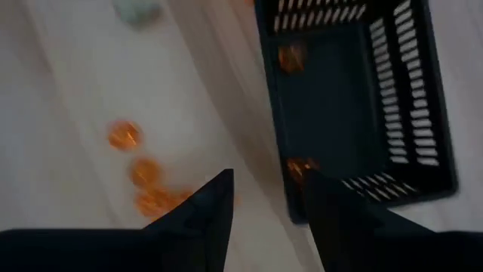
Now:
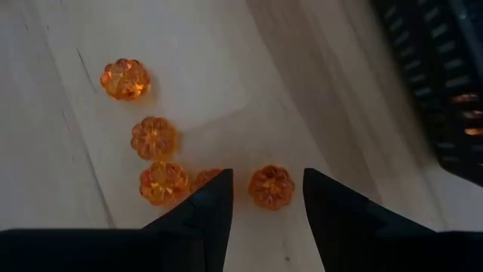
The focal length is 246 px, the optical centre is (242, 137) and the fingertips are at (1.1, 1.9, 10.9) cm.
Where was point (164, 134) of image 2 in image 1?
[151, 169]
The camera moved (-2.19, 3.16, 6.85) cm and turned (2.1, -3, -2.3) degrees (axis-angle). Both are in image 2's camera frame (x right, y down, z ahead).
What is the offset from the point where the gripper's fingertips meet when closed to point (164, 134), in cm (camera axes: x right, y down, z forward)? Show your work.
Match in image 1: (151, 169)
Lens distortion: small
With the camera's turn undone = (151, 169) rotated by (-2.1, 3, 2.3) degrees = (164, 174)
Parallax in y = 174 - 134 = 40 px
Pixels from centre = 174 - 137 = 37 px
Depth = (focal length × move down - pixels from centre × move ahead) / parallax = (246 × 3.16 - 37 × 6.85) / 40 = (777.36 - 253.45) / 40 = 523.91 / 40 = 13.1 cm
Right of the camera = (x - centre x) × depth / focal length = (164 - 242) × 13.1 / 246 = -4.2 cm
Down from the camera = (y - centre y) × depth / focal length = (134 - 137) × 13.1 / 246 = -0.2 cm
Offset = (right, down, depth) - fingertips = (-4.2, -0.2, 13.1) - (1.1, 1.9, 10.9) = (-5.3, -2.1, 2.2) cm
Would the fingertips close on that exact spot? no
